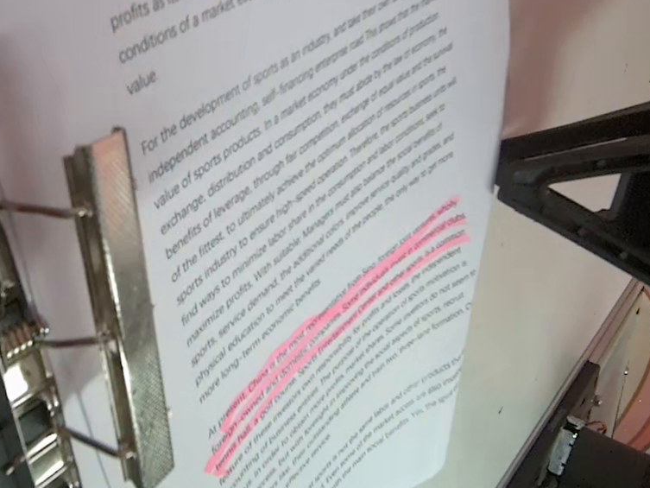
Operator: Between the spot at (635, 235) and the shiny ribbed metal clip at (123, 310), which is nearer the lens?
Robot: The shiny ribbed metal clip at (123, 310).
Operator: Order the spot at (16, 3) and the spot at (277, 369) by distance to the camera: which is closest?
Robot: The spot at (16, 3).
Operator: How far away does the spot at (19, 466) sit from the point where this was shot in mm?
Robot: Roughly 114 mm.
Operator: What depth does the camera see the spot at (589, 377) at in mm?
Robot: Roughly 617 mm.
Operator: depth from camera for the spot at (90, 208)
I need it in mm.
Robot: Roughly 86 mm.
